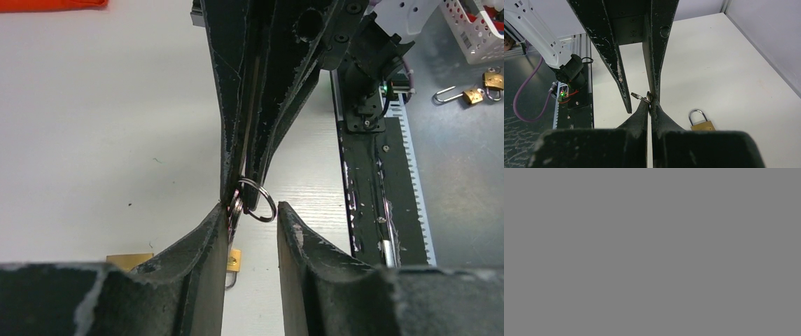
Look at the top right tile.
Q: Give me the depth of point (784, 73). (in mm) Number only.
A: 580
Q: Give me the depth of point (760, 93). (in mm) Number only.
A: 533
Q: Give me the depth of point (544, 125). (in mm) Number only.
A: 494
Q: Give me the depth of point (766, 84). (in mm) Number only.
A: 554
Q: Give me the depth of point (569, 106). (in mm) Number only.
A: 523
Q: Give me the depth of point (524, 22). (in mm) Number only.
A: 330
